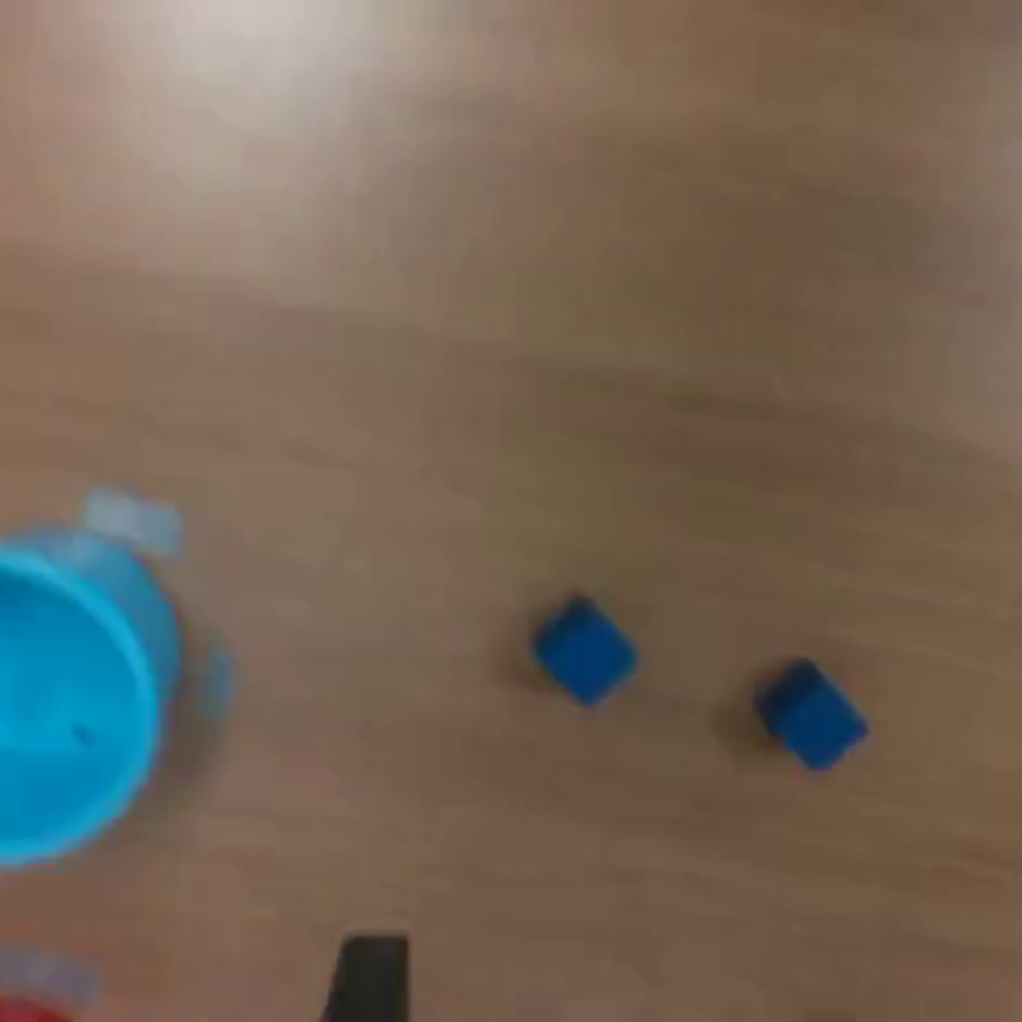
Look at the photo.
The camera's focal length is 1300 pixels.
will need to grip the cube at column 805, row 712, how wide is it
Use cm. 3.4
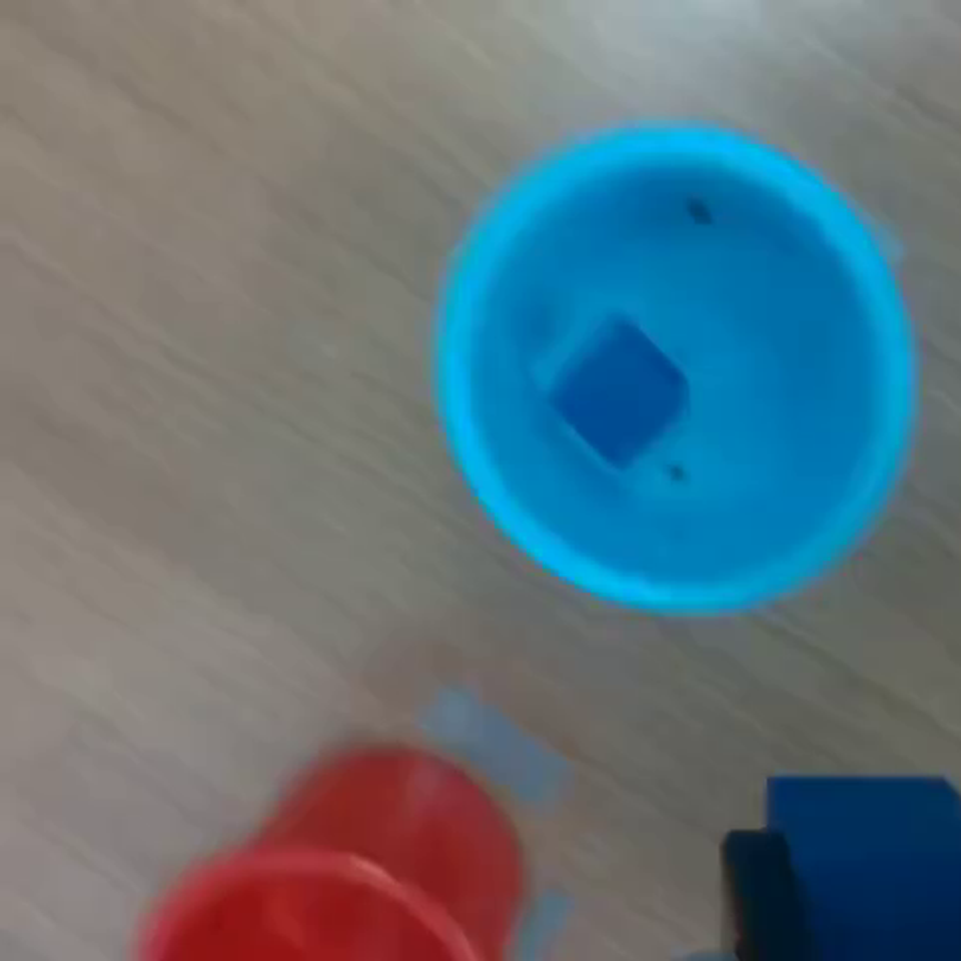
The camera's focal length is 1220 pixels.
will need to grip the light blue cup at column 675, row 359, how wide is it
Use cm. 10.0
